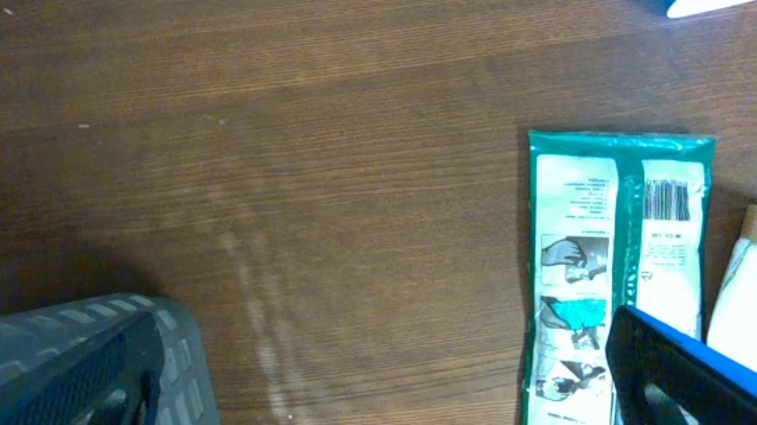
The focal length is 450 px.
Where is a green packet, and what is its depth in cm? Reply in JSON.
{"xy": [619, 192], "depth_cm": 34.5}
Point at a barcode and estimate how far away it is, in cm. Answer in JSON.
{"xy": [667, 197], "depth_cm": 34.4}
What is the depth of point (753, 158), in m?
0.358
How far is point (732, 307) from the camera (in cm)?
32.8
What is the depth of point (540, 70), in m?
0.372
